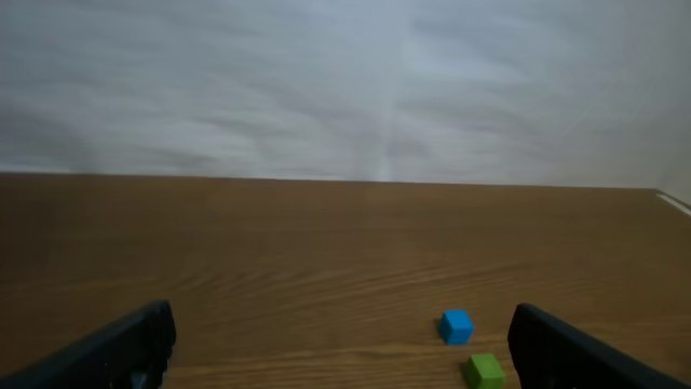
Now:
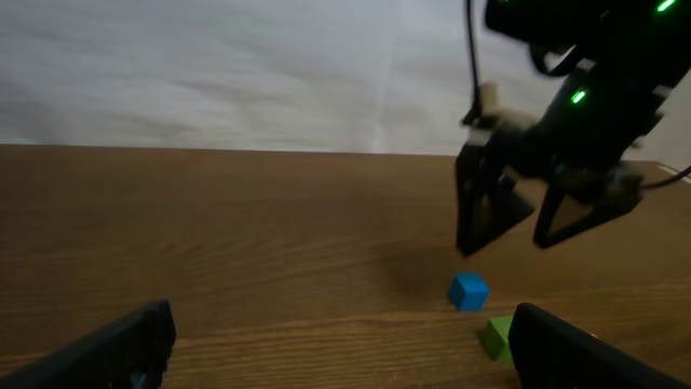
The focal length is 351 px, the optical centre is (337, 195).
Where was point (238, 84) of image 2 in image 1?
[253, 121]
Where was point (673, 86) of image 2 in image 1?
moved
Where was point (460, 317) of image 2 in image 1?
[446, 350]
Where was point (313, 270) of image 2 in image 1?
[317, 303]
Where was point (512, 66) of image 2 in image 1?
[511, 103]
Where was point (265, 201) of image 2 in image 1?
[275, 232]
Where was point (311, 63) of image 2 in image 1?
[321, 101]
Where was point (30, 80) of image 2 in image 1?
[71, 118]
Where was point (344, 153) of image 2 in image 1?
[351, 182]
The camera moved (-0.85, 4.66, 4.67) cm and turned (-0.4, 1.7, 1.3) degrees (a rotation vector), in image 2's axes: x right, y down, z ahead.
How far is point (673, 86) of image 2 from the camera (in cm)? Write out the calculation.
Same point in image 1: it moved, so can't triangulate
Depth ≈ 19.8 cm
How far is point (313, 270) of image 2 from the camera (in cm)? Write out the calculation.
Same point in image 1: (317, 303)
Lens distortion: small
Without the rotation = (317, 303) rotated by (0.4, -1.7, -1.3) degrees = (309, 301)
Shift in y = 301 - 270 = 31 px
Pixels from centre = 301 - 195 = 106 px
Depth = (focal length × move down - pixels from centre × move ahead) / shift = (351 × 4.66 - 106 × 4.67) / 31 = (1635.66 - 495.02) / 31 = 1140.64 / 31 = 36.8 cm
